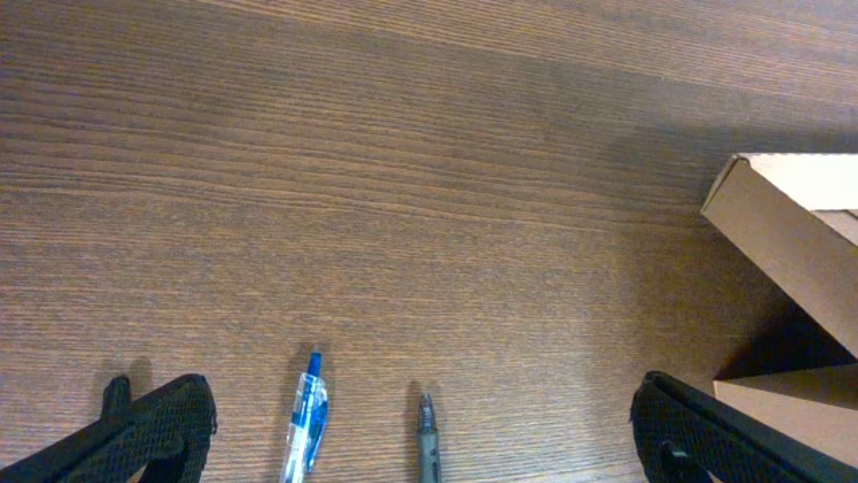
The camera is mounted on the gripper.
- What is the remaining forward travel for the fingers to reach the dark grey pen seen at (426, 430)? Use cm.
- Estimated 8.3 centimetres.
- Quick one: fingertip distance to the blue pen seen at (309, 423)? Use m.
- Close to 0.132 metres.
